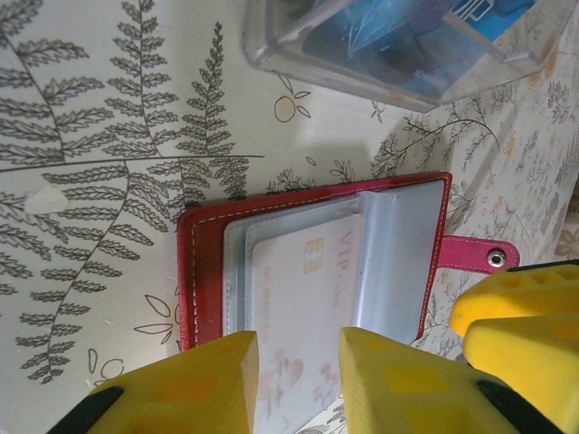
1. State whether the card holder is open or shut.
open
2. Is pixel x=295, y=319 less than 5.5 cm out from the lens?
No.
3. Estimate the distance from the camera to the white-pink card at x=303, y=271.
About 12.1 cm.
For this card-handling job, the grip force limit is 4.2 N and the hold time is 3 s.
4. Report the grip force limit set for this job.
4.2 N
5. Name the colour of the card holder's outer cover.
red
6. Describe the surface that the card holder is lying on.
white surface with a plant print
7. I want to know how far pixel x=306, y=139 is from the white-pink card at x=303, y=271.
About 4.5 cm.
